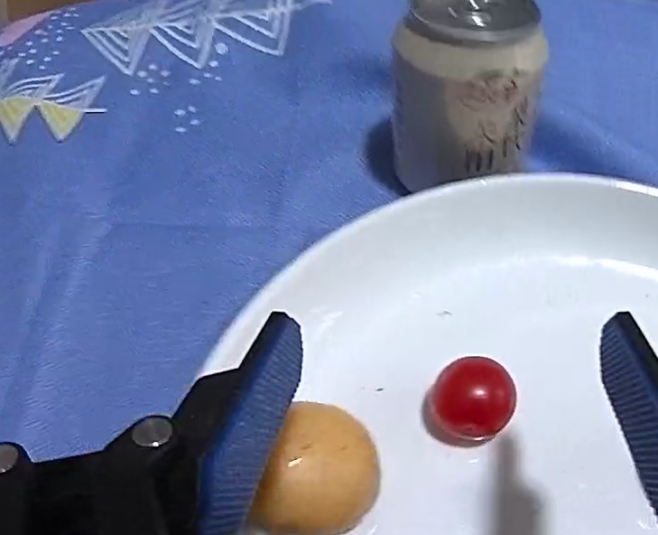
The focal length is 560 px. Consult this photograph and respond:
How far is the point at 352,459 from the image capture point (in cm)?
15.0

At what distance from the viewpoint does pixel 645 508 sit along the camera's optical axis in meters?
0.15

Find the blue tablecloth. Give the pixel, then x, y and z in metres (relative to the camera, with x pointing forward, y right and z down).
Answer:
[50,221], at (0.260, -0.144, -0.018)

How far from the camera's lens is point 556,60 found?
0.30m

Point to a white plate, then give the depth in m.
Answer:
(549, 248), 0.206 m

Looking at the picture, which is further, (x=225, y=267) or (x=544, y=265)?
(x=225, y=267)

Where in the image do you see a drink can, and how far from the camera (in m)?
(468,81), 0.191 m

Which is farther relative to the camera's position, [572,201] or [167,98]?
[167,98]

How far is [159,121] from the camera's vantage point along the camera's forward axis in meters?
0.30

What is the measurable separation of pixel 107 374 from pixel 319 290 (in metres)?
0.10

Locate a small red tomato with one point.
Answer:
(473, 397)

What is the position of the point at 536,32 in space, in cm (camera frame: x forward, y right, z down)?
(19.0, 7.9, -9.1)

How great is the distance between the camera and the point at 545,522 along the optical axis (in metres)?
0.16

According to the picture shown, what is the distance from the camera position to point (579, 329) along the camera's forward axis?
19.4 centimetres

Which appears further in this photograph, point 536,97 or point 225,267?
point 225,267

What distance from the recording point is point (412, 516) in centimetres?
16.3

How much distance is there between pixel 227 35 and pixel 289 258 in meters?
0.18

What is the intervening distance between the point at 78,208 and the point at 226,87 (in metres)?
0.11

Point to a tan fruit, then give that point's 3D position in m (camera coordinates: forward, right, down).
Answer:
(317, 470), at (0.145, -0.005, 0.055)

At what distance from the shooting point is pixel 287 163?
0.27 metres

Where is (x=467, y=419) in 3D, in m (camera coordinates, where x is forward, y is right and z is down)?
(0.162, 0.040, 0.047)

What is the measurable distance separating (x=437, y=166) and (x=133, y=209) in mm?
148
